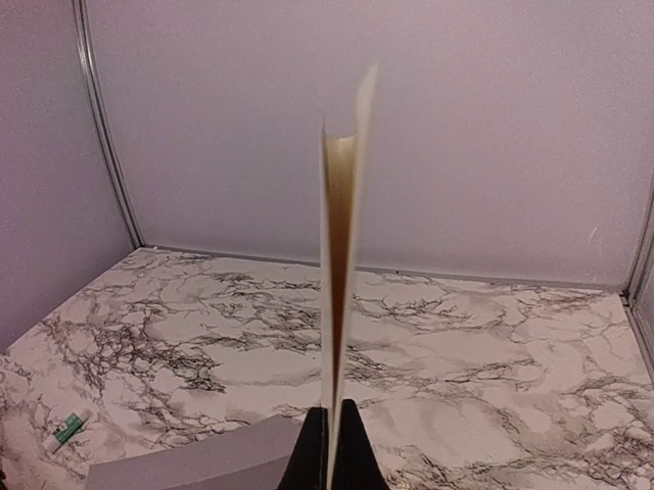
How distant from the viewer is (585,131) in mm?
409

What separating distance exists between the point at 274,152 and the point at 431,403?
19.85 inches

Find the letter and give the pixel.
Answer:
[339,256]

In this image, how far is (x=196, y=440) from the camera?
0.35 m

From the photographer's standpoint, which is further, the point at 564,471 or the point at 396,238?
the point at 396,238

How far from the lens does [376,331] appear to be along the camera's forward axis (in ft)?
1.61

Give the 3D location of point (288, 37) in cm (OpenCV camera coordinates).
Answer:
(-5.1, -35.2, 53.3)

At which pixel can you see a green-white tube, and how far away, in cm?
(69, 429), 34.9 cm

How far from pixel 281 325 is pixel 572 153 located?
1.741 ft

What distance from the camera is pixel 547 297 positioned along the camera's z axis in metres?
0.48

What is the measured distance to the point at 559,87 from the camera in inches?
15.77

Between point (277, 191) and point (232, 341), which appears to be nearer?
point (232, 341)

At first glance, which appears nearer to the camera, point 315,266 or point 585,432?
point 585,432

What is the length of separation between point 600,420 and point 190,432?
482 millimetres

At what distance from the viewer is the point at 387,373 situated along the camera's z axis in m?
0.42

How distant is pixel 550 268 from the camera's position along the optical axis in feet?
1.72

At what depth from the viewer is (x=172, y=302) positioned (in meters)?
0.63

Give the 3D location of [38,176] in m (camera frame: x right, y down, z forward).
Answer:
(-0.671, -0.160, 0.648)

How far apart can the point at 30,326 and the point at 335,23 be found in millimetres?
915
